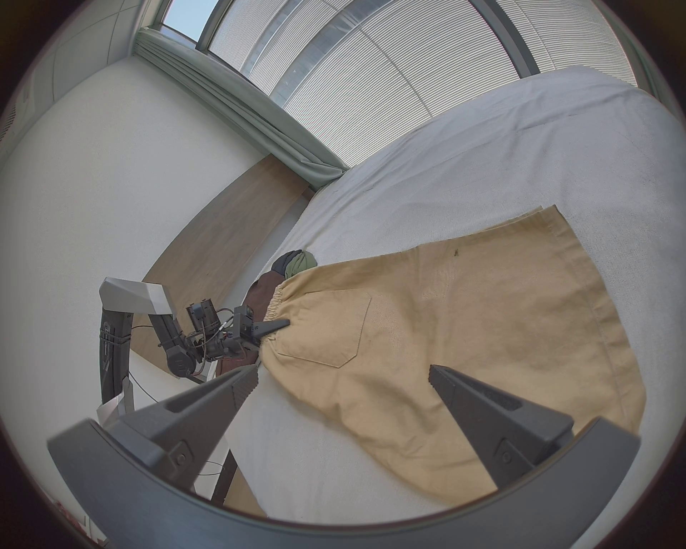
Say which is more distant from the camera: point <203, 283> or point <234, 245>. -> point <234, 245>
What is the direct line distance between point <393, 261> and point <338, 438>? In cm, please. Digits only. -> 23.9
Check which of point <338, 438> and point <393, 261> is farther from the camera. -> point <393, 261>
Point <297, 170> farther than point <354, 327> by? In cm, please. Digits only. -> 94.4
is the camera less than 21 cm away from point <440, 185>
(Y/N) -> N
